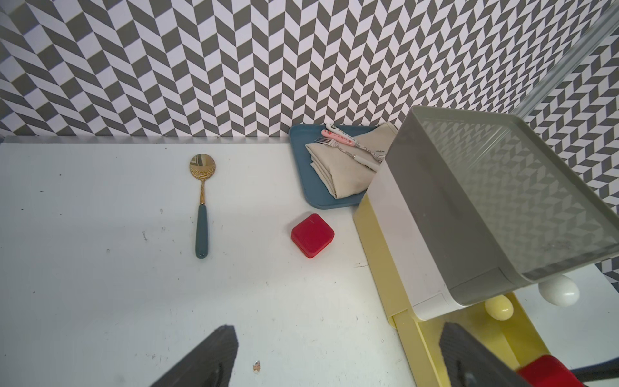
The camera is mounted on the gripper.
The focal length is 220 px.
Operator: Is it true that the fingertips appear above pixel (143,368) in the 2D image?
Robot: yes
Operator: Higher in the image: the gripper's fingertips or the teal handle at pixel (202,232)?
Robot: the teal handle at pixel (202,232)
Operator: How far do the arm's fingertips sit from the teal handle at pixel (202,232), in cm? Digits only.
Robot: 30
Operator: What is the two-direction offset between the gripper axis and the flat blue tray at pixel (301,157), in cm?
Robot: 5 to the left / 4 down
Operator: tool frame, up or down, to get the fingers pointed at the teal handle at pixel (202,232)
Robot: down
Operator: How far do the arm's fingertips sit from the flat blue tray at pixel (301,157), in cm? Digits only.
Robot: 41
